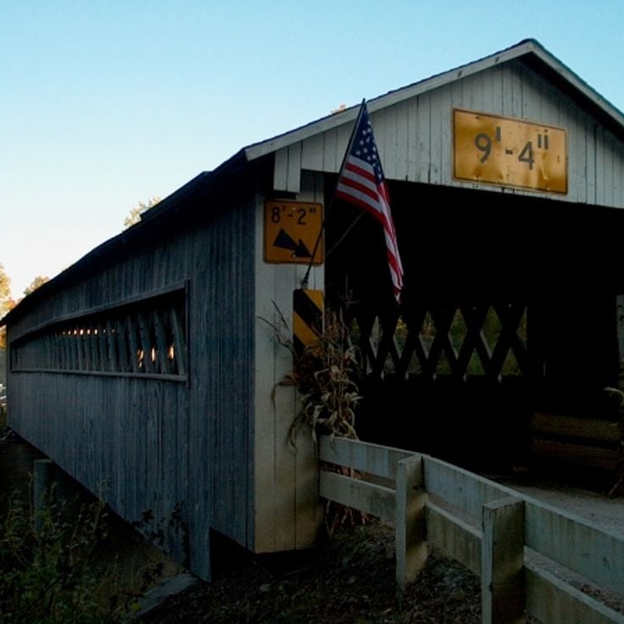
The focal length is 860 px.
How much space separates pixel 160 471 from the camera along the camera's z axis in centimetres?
879

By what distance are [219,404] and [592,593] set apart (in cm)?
337

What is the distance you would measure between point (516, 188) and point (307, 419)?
2606mm

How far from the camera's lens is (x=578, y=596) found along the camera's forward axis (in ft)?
11.1

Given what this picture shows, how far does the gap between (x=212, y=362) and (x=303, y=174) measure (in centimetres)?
185

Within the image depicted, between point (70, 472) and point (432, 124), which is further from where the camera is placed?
point (70, 472)

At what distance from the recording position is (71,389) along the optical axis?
14.7 metres

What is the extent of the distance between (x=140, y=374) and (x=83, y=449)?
14.0 feet

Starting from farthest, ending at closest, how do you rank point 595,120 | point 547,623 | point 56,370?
point 56,370 > point 595,120 > point 547,623

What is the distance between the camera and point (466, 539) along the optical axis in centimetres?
445

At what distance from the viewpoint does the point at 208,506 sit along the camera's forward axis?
7.21 m

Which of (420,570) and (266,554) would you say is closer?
(420,570)

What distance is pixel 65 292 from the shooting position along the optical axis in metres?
16.0

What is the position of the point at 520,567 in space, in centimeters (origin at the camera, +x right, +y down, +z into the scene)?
(93, 114, 382)

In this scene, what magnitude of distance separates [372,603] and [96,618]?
1996mm

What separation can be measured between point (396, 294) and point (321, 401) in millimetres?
939

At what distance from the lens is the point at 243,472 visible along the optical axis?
637cm

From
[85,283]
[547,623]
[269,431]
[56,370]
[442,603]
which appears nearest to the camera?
[547,623]

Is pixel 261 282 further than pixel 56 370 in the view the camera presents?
No

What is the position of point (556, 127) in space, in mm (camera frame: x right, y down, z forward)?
(2076, -1570, 7279)

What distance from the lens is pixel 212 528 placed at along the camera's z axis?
7.10 m

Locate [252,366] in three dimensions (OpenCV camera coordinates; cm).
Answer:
(-43, 40, 621)

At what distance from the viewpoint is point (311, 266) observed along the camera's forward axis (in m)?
6.23
